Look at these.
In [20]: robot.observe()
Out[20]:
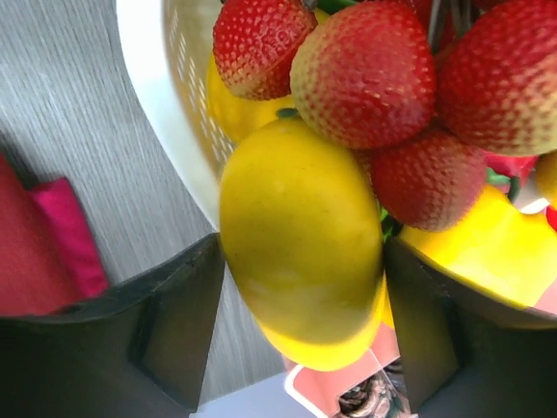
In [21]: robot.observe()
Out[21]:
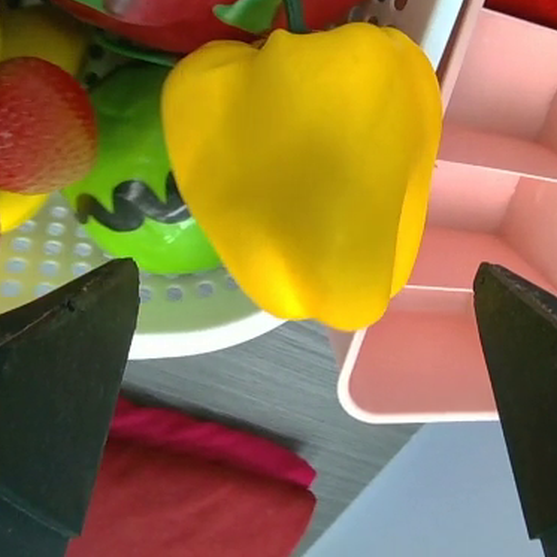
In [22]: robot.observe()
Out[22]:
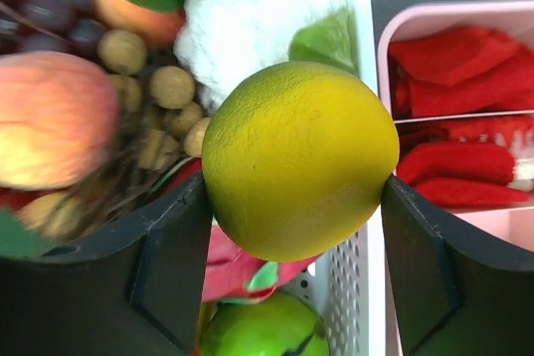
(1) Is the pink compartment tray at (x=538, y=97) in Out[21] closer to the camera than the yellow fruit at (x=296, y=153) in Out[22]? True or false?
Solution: false
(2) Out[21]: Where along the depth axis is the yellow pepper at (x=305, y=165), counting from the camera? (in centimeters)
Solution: roughly 13.6 centimetres
